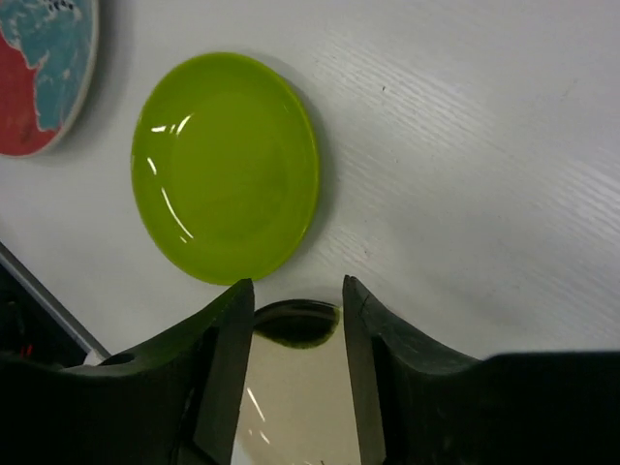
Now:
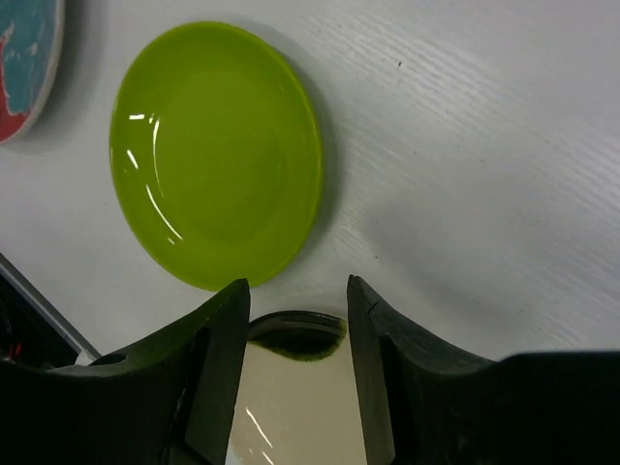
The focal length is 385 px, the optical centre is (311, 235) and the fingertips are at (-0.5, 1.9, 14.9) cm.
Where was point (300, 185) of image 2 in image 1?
[300, 191]
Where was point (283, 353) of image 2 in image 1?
[282, 342]
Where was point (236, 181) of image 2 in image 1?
[244, 187]
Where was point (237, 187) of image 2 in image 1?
[245, 192]
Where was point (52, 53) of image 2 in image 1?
[85, 78]
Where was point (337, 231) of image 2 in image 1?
[331, 229]
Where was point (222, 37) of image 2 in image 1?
[236, 65]
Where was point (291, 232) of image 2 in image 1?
[291, 230]
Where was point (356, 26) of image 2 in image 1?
[348, 58]
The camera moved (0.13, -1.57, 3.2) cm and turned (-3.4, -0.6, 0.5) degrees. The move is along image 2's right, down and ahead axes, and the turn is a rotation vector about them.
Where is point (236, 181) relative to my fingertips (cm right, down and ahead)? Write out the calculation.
Same point in image 1: (244, 187)
Lens distortion: small
With the camera's turn undone = (244, 187) rotated by (3.4, 0.6, -0.5) degrees = (247, 164)
Disparity in y = 164 − 181 = -17 px
Pixels from centre = 164 − 235 = -71 px
Depth = (focal length × move down − pixels from centre × move ahead) ÷ disparity = (385 × (-1.57) − (-71) × 3.2) ÷ (-17) = (-604.45 − (-227.2)) ÷ (-17) = -377.25 ÷ (-17) = 22.2 cm
Right of the camera = (x − centre x) × depth ÷ focal length = (236 − 311) × 22.2 ÷ 385 = -4.3 cm
Down from the camera = (y − centre y) × depth ÷ focal length = (181 − 235) × 22.2 ÷ 385 = -3.1 cm
Offset = (right, down, depth) − fingertips = (-4.3, -3.1, 22.2) − (-0.5, 1.9, 14.9) = (-3.8, -5.0, 7.3) cm
Would the fingertips close on that exact spot? no
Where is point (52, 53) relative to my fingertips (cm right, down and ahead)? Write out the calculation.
Same point in image 1: (85, 78)
Lens distortion: small
With the camera's turn undone = (85, 78) rotated by (3.4, 0.6, -0.5) degrees = (83, 54)
Disparity in x = 83 − 52 = 31 px
Pixels from centre = 83 − 311 = -228 px
Depth = (focal length × move right − pixels from centre × move ahead) ÷ disparity = (385 × 0.13 − (-228) × 3.2) ÷ 31 = (50.05 − (-729.6)) ÷ 31 = 779.65 ÷ 31 = 25.1 cm
Right of the camera ≈ -17.2 cm
Down from the camera ≈ -12.1 cm
Offset = (right, down, depth) − fingertips = (-17.2, -12.1, 25.1) − (-0.5, 1.9, 14.9) = (-16.7, -14.0, 10.2) cm
Would the fingertips close on that exact spot? no
